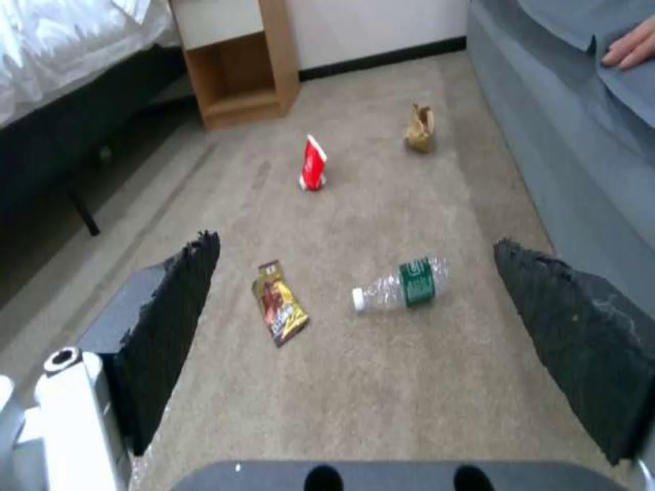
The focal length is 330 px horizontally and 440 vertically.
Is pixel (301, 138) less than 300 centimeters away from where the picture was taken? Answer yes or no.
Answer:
Yes
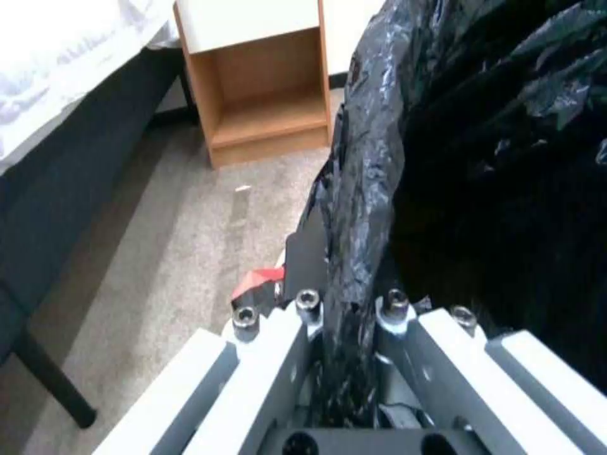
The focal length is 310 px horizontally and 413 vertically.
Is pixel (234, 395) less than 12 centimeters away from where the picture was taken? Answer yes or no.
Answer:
Yes
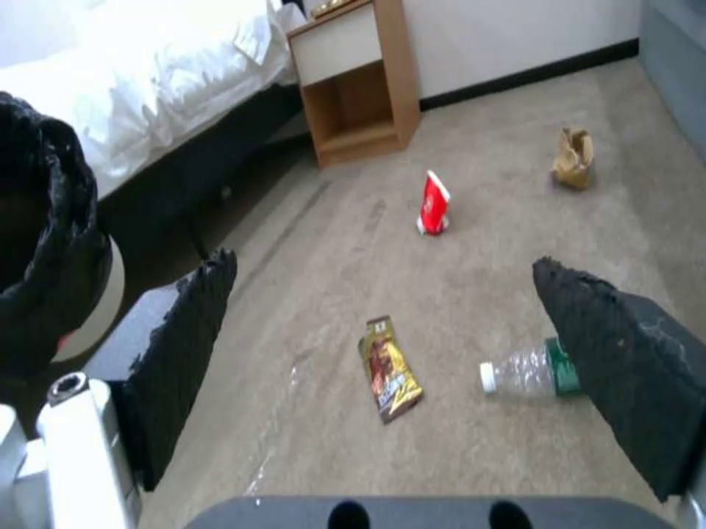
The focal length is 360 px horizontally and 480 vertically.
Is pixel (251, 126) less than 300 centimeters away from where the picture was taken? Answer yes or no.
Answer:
Yes
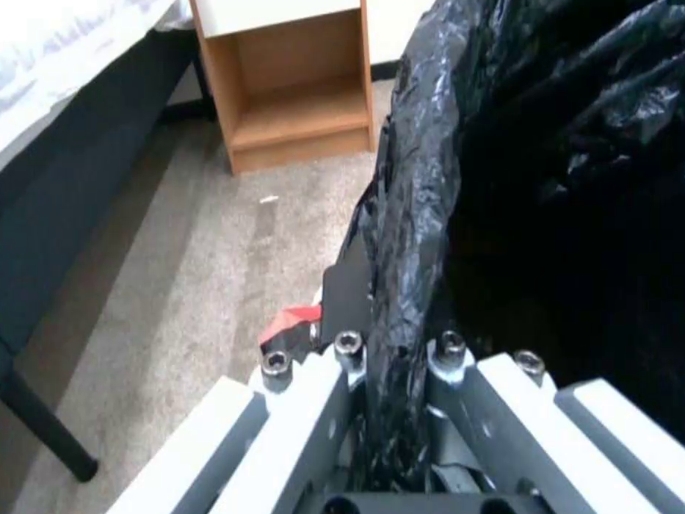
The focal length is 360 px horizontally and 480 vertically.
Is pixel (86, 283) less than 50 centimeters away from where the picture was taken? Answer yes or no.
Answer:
No
